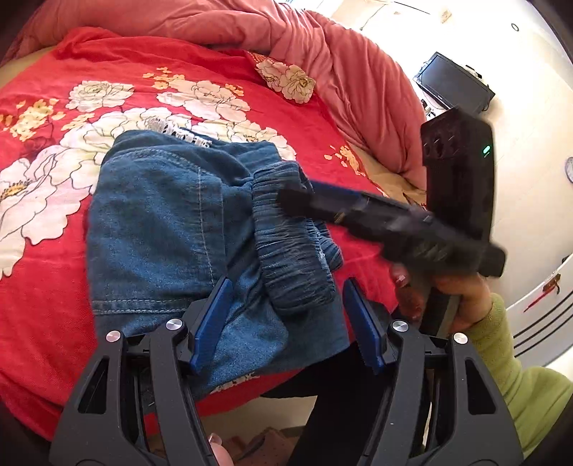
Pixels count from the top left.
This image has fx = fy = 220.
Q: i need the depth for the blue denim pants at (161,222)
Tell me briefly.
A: Approximately 103 millimeters.
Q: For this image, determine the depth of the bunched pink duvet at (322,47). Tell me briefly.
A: Roughly 492 millimeters.
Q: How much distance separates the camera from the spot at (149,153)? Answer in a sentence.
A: The spot at (149,153) sits about 115 millimeters away.
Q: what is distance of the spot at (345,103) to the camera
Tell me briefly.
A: 560 millimeters, roughly.
